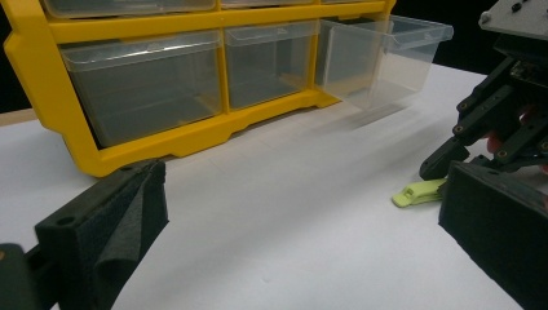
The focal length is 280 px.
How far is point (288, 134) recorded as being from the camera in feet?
1.015

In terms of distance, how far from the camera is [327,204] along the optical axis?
21.7 centimetres

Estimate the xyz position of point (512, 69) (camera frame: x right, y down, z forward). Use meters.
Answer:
(0.183, -0.066, 0.214)

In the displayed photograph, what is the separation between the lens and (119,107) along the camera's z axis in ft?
0.722

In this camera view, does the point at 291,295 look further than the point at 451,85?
No

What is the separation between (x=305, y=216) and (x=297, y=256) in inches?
1.42

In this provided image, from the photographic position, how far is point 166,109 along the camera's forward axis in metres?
0.245

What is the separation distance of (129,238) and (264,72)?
25.4 centimetres

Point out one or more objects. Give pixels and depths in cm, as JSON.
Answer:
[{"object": "clip", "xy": [419, 193], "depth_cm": 21.3}]

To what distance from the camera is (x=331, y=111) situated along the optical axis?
36.4 centimetres

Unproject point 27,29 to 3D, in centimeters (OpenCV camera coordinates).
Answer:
(-14.2, -7.3, 16.1)

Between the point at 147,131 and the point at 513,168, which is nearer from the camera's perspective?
the point at 513,168

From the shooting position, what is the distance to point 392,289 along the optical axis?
0.158 meters

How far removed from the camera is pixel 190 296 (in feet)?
0.502

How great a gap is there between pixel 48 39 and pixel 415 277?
0.861 ft

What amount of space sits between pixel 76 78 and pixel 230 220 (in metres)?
0.145

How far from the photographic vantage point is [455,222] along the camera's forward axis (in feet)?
0.276

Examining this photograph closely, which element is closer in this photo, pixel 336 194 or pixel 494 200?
pixel 494 200
